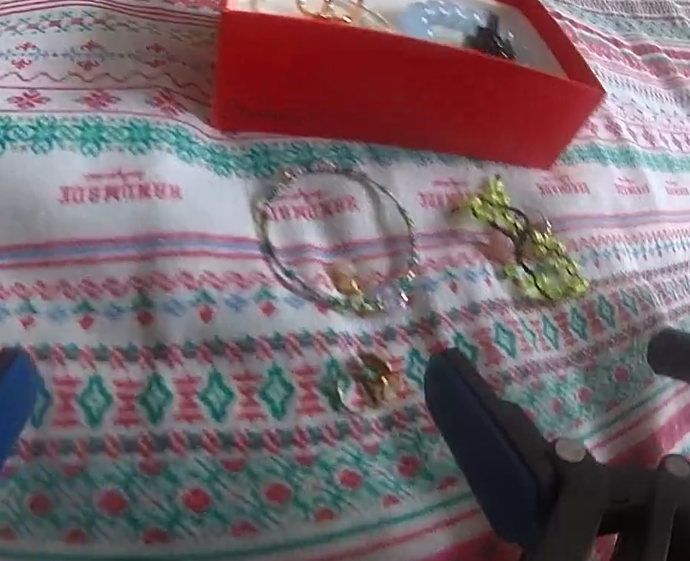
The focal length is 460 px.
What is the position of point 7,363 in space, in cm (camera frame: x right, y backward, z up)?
(-7.4, -8.3, -2.1)

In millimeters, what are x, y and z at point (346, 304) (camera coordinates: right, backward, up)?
(1, -156, -8)

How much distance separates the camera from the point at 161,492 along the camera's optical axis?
106mm

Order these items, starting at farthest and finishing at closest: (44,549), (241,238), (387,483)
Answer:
1. (241,238)
2. (387,483)
3. (44,549)

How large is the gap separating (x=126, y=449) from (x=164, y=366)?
2.7 cm

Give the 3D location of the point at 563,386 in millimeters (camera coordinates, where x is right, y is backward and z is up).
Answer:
(88, -165, -43)

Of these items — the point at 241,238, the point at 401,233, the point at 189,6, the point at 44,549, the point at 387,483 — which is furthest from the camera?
the point at 189,6

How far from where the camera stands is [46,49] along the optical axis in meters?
0.147

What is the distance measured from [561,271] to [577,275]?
0.010 metres

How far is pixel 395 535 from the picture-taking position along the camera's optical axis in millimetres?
120

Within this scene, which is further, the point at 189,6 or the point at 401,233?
the point at 189,6

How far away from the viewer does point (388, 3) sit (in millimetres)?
193

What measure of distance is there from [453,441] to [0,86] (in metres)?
0.196

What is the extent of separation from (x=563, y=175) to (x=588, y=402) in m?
0.119

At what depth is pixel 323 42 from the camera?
0.145 metres

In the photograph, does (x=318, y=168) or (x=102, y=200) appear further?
(x=318, y=168)

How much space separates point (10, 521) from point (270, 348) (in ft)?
0.303

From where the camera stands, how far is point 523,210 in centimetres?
20.4

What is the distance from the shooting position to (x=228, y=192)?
0.520 feet

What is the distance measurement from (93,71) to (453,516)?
212mm

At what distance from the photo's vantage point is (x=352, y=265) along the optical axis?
0.164m

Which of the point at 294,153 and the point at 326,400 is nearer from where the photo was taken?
the point at 326,400

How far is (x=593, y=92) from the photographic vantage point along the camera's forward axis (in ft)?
0.587
